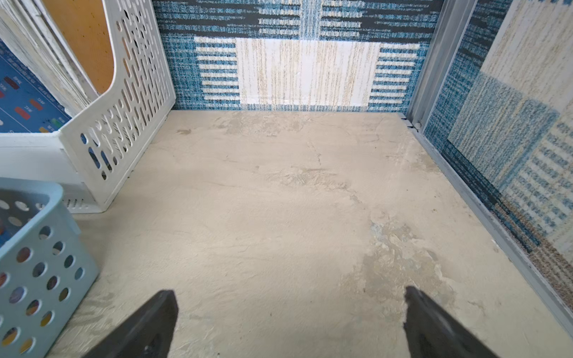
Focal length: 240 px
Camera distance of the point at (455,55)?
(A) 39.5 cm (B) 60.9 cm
(A) 39.5 cm
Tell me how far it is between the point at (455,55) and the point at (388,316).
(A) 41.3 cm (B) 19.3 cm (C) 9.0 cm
(A) 41.3 cm
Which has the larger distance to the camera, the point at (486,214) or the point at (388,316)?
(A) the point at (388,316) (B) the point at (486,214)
(B) the point at (486,214)
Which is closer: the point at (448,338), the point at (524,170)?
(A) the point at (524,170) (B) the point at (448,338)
(B) the point at (448,338)
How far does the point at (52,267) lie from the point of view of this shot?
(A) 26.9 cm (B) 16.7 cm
(B) 16.7 cm
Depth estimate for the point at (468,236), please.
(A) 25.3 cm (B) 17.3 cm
(A) 25.3 cm
